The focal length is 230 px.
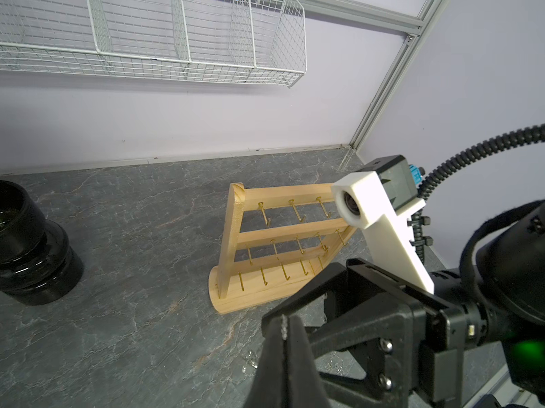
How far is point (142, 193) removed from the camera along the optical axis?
0.56 metres

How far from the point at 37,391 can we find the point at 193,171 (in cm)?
45.8

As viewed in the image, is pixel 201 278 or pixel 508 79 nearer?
pixel 201 278

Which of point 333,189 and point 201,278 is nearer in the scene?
point 333,189

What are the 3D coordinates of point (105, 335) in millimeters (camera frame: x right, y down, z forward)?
(-269, 198, 381)

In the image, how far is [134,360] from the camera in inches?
14.54

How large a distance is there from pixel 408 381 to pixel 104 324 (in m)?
0.45

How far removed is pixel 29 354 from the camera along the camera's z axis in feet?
1.15

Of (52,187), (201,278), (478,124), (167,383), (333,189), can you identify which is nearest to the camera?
(333,189)

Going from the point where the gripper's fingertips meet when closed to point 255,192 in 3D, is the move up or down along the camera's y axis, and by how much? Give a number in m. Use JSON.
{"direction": "up", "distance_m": 0.062}

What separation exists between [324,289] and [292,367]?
0.350ft

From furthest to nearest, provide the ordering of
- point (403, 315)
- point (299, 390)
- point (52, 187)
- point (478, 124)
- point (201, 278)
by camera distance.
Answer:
1. point (478, 124)
2. point (52, 187)
3. point (201, 278)
4. point (403, 315)
5. point (299, 390)

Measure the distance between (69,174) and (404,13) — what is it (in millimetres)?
934

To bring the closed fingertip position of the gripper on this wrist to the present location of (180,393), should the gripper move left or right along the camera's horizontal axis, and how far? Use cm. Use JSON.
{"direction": "left", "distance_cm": 14.4}

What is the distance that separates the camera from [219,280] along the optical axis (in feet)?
1.37

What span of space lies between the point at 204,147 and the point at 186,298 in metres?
0.41

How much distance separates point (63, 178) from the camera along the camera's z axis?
20.95 inches

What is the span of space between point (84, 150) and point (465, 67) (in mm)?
992

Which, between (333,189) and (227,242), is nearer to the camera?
(333,189)

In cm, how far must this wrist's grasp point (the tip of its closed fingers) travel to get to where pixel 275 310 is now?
9.3

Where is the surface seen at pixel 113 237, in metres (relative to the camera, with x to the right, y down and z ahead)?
(-0.323, 0.063, 0.479)

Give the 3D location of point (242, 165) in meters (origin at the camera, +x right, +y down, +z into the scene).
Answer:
(-0.088, -0.109, 0.693)

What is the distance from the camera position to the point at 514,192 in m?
0.53

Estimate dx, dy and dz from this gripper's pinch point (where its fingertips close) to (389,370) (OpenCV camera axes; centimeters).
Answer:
(6.0, 3.5, 2.7)

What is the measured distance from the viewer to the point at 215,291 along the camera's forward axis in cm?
44.6

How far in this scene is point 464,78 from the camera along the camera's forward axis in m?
0.59

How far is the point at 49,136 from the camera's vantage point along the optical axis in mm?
520
